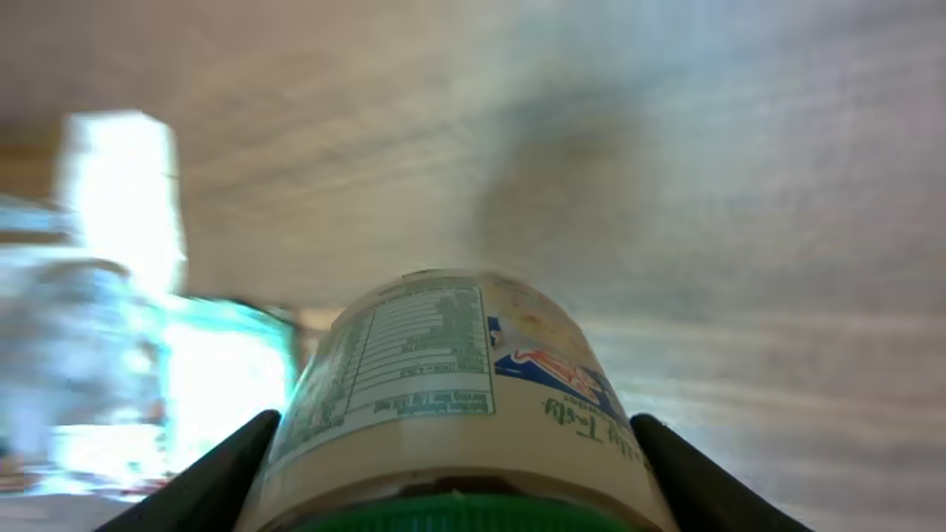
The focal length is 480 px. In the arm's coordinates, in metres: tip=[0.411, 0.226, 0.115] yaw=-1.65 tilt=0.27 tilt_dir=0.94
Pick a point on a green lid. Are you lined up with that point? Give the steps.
Green lid: at (484, 509)
Where the gripper would land: (534, 265)
Offset right in the image ≈ 0.011 m, after correcting for the viewing angle (in raw pixels, the point is left of the landing spot)
Offset up in the image ≈ 0.016 m, after correcting for the viewing angle (in raw pixels, the point is below the landing spot)
Image right, in the arm's axes = (cos(yaw), sin(yaw)) = (cos(-1.65), sin(-1.65)) = (-0.079, -0.997)
Image up, in the arm's axes = (-sin(yaw), cos(yaw)) = (0.997, -0.079)
Move = offset right × image right + offset up × image up = 0.011 × (-0.079, -0.997) + 0.016 × (0.997, -0.079) = (0.015, -0.012) m
New position = tip + move = (0.411, 0.226) + (0.015, -0.012) = (0.426, 0.214) m
Distance to move = √(0.015² + (-0.012)²) = 0.019 m
Lined up (within 0.02 m)? 0.019 < 0.02, so yes
